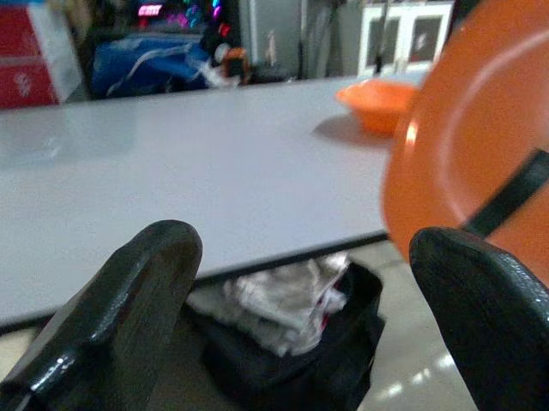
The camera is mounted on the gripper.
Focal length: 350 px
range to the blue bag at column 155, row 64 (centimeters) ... 86.1
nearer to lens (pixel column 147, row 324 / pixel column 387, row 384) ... pixel column 147, row 324
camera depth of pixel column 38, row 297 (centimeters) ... 25.0
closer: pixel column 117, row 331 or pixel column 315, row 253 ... pixel column 117, row 331
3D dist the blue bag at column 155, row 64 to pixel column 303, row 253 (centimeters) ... 75.9
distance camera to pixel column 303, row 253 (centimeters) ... 29.9
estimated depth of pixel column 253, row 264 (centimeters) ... 28.4
